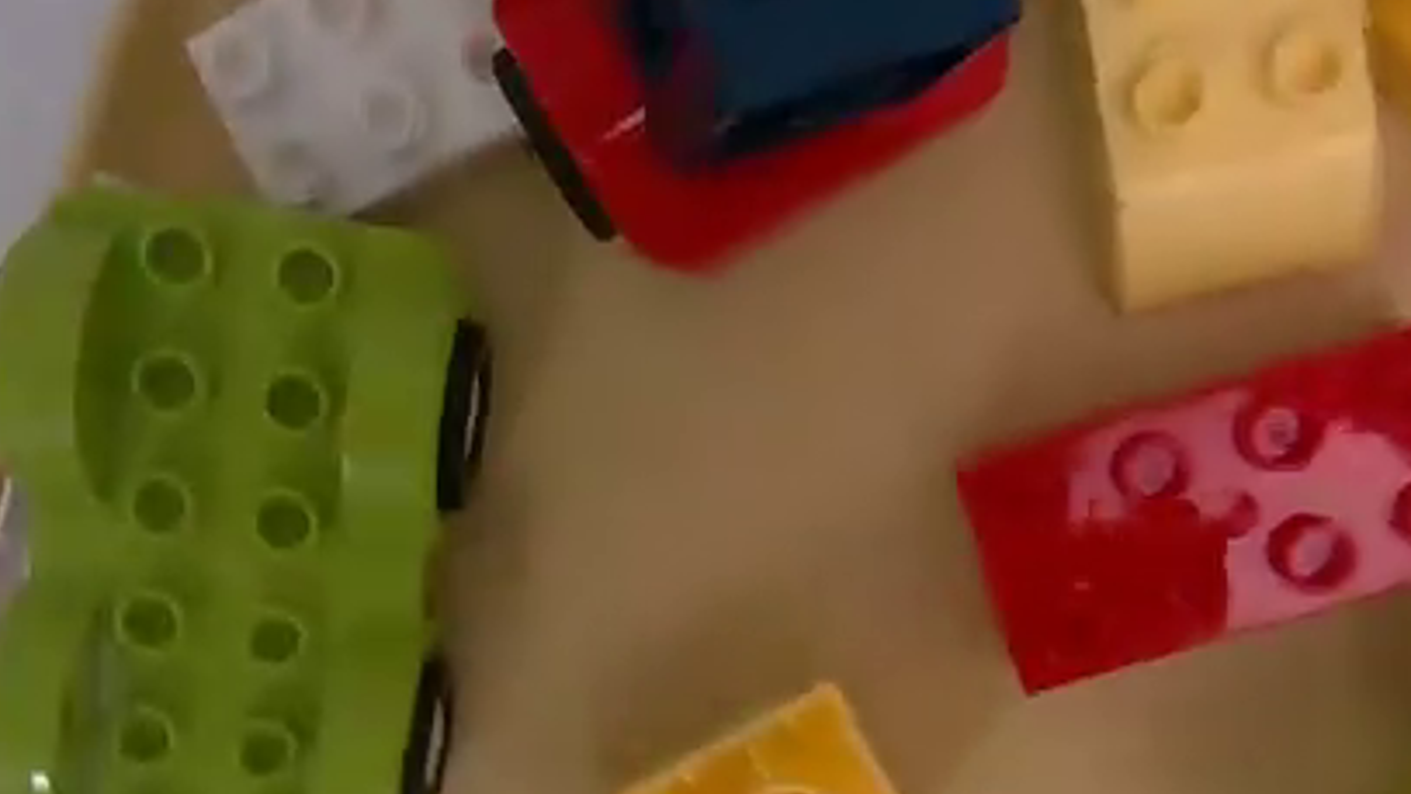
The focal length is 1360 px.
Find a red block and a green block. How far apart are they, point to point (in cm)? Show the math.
Red block: pixel (1305, 487), depth ≈ 17.4 cm
Green block: pixel (227, 390), depth ≈ 17.9 cm
Gap across the image ≈ 14.2 cm
Depth gap = 17.9 - 17.4 = 0.5 cm
Distance = sqrt(gap across the image^2 + depth gap^2) = sqrt(14.2^2 + 0.5^2) = 14.2 cm
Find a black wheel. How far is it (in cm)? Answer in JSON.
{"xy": [514, 81], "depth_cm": 17.0}
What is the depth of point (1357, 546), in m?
0.17
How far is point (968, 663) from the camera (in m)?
0.20
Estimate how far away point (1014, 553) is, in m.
0.18
